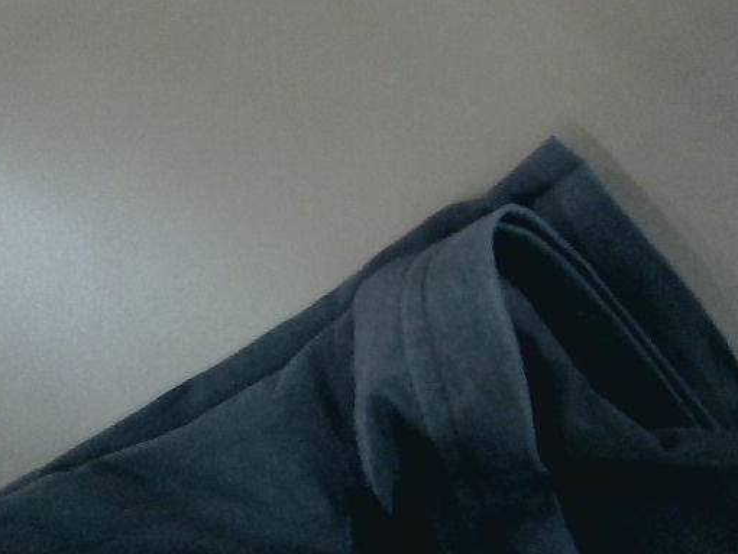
1. How far from the camera would you say the spot at x=7, y=436 is?
A: 0.135 m B: 0.048 m C: 0.226 m D: 0.081 m
C: 0.226 m
2. Which is further into the scene, the garment seen at x=449, y=376 or the spot at x=288, y=373?
A: the garment seen at x=449, y=376 B: the spot at x=288, y=373
B: the spot at x=288, y=373
3. How far off is the spot at x=605, y=378 from whoever took this picture?
A: 0.189 m B: 0.278 m C: 0.409 m
A: 0.189 m
